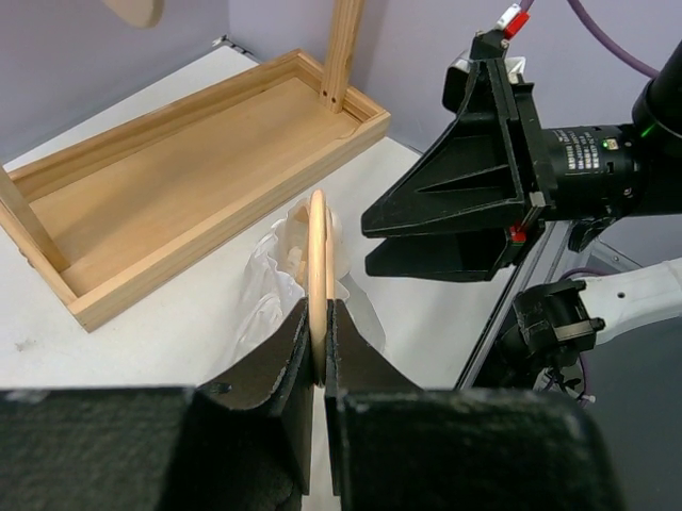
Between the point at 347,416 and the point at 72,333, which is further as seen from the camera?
the point at 72,333

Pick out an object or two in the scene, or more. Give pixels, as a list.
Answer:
- hanger (320, 245)

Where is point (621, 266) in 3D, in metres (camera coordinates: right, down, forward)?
(0.473, 0.011, 0.694)

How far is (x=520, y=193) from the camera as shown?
199 mm

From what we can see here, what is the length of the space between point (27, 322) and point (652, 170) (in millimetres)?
614

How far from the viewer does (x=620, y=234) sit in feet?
2.28

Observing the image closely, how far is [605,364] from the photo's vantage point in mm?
587

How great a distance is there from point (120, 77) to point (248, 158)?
0.29 metres

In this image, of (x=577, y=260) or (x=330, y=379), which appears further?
(x=577, y=260)

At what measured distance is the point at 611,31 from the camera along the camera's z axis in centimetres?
53.4

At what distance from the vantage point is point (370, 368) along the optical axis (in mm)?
85

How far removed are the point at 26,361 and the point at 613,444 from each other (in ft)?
2.34

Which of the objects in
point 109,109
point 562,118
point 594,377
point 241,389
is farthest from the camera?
point 109,109

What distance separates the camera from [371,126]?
0.70m

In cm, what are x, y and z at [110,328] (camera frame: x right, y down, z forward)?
(-27.6, 8.2, 50.2)

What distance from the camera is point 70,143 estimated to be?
65.1 cm

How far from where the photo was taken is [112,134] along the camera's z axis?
611 mm

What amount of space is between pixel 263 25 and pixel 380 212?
76.9 cm
